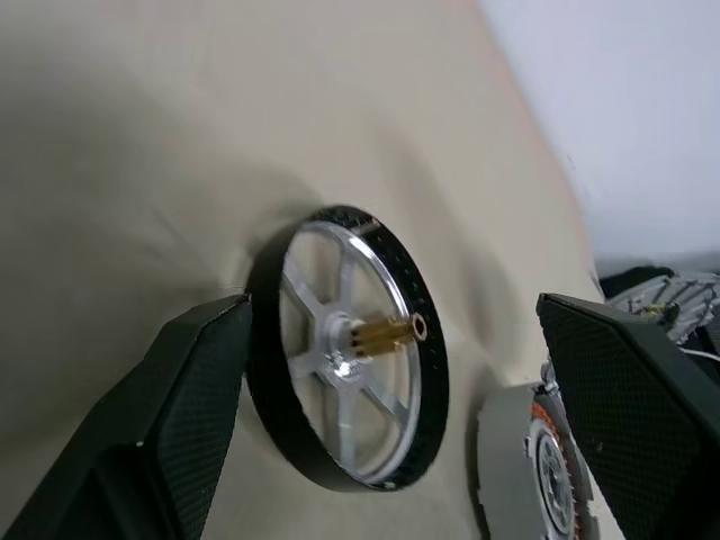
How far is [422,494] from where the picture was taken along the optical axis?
160 mm

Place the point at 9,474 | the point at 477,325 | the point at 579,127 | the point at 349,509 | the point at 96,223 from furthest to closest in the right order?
the point at 579,127 > the point at 477,325 > the point at 349,509 > the point at 96,223 > the point at 9,474

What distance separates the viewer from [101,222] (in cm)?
9.4

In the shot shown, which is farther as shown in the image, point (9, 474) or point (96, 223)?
point (96, 223)

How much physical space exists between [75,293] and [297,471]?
2.73 inches

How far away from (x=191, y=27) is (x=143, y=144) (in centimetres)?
5.1

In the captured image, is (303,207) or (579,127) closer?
(303,207)

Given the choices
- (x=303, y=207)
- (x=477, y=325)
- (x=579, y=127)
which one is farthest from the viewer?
(x=579, y=127)

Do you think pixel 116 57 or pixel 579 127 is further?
pixel 579 127

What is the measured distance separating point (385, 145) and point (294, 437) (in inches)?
6.21

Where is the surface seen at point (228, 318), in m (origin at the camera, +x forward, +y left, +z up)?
(0.087, 0.026, -0.009)

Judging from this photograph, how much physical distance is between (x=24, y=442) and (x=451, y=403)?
0.537 feet

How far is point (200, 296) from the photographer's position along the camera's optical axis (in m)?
0.109

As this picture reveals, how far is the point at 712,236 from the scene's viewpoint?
82.4 centimetres

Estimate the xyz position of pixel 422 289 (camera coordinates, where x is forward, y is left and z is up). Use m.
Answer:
(0.182, -0.025, -0.007)

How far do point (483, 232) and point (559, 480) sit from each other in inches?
6.33

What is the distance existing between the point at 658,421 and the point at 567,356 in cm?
2.8

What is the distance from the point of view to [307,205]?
15.6 cm

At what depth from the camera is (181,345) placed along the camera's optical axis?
0.071 metres

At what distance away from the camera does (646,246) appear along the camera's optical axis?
864 millimetres

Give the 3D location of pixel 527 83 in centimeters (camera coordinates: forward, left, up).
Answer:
(66.4, -25.3, 28.7)

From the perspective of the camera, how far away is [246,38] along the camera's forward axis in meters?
0.155

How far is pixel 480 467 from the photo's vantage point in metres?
0.188
